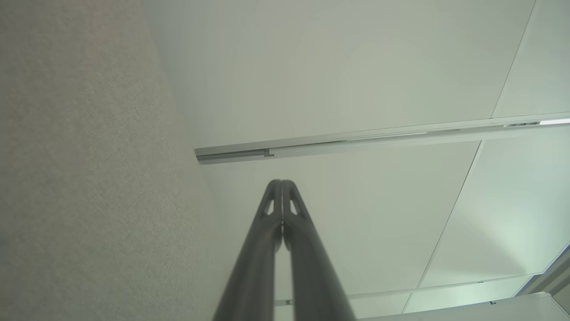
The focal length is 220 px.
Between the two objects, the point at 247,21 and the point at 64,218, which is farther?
the point at 247,21

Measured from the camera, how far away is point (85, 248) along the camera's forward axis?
161mm

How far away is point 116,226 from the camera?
0.192m

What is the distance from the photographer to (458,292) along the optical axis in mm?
1253

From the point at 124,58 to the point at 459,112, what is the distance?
0.865 metres

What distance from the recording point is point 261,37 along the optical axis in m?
0.551

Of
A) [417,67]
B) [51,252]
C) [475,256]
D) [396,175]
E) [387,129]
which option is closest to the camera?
[51,252]

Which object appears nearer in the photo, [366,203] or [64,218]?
[64,218]

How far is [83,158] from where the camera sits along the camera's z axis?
0.551 ft

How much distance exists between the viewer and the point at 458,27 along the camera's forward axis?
0.556 m

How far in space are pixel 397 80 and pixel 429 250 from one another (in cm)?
84.2

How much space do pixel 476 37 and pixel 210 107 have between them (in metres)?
0.768

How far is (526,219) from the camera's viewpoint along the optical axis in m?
0.951

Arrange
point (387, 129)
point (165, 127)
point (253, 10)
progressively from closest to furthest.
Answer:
point (165, 127)
point (253, 10)
point (387, 129)

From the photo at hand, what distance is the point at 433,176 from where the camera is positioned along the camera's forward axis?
0.807 metres

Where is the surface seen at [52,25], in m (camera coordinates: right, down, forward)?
(-0.172, -0.108, 0.149)

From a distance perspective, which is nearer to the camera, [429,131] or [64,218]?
[64,218]

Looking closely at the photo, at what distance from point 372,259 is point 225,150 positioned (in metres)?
0.856

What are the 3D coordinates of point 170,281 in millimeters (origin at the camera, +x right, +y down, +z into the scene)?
(-141, 138, 267)

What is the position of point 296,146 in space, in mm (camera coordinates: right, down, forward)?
(41, -81, 738)

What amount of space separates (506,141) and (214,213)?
3.263 feet

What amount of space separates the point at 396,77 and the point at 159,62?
1.978 ft

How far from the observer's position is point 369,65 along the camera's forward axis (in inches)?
23.75
